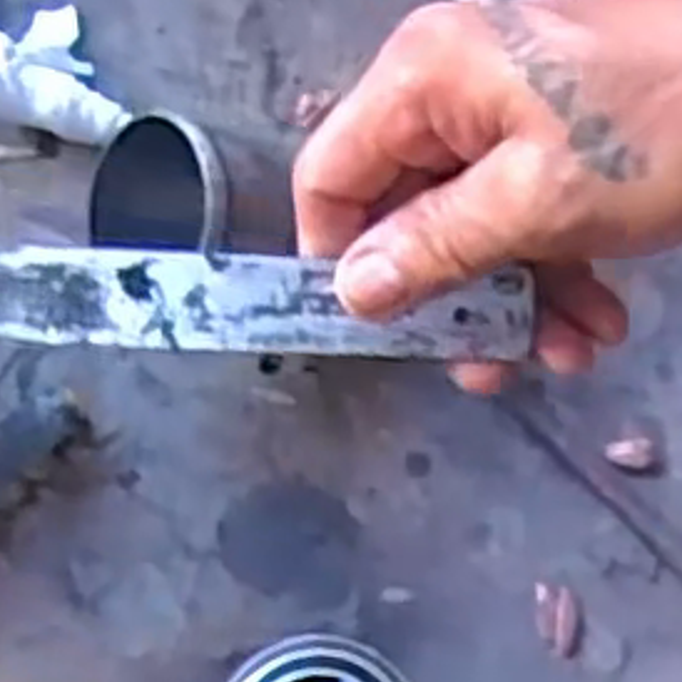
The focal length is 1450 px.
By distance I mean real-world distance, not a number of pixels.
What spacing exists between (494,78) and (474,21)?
0.63 inches

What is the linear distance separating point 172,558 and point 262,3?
26.8 centimetres

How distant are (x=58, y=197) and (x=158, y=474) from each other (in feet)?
0.475

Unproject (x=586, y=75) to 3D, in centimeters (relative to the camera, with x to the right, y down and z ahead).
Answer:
(5.3, -5.8, 31.2)

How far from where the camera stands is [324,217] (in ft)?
1.178

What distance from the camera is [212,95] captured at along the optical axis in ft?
2.237

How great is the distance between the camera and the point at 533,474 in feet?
2.075

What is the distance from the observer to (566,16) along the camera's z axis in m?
0.320

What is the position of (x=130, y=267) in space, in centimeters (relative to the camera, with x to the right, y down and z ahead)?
(-5.2, -1.8, 35.6)

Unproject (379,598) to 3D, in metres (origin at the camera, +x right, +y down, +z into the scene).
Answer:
(0.016, 0.108, 0.617)

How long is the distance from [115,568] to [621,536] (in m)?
0.218

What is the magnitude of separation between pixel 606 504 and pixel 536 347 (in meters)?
0.277

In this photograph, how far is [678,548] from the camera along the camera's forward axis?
628 mm

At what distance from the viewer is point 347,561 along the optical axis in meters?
0.621

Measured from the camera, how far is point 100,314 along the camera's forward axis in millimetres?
355

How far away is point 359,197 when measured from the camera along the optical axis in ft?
1.164

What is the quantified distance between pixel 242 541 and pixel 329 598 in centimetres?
4.4

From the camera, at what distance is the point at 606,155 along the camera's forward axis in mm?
315

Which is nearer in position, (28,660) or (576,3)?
(576,3)
